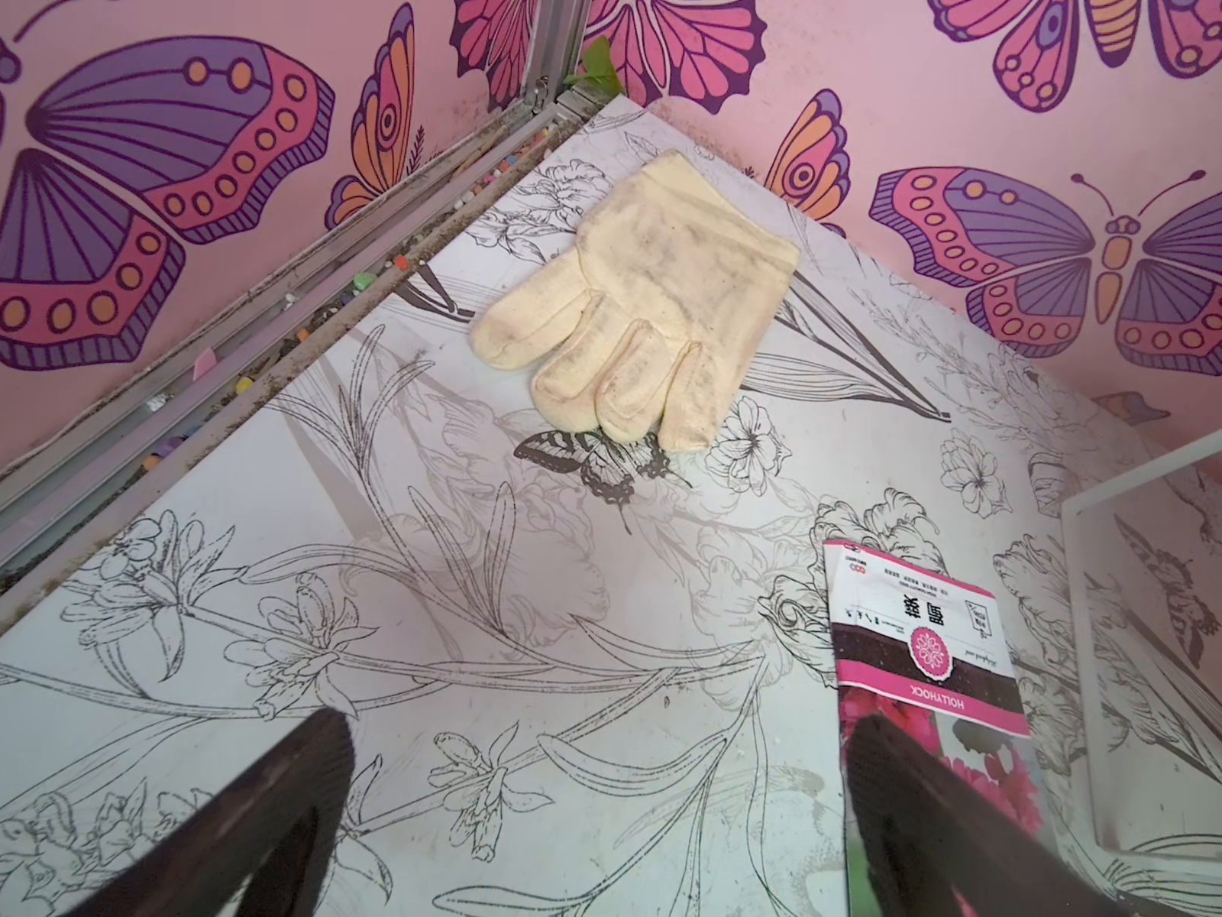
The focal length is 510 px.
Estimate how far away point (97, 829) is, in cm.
14.6
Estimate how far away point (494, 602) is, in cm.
21.0
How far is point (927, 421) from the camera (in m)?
0.36
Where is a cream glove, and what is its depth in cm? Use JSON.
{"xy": [665, 288], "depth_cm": 31.6}
